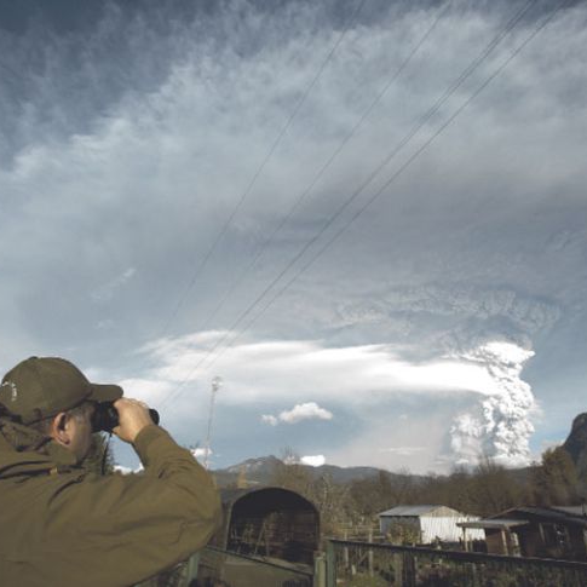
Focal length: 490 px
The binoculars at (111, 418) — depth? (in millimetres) The depth is 1001 mm.
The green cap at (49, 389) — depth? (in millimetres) The depth is 976 mm.
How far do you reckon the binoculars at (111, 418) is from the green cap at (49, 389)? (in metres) About 0.134 m.
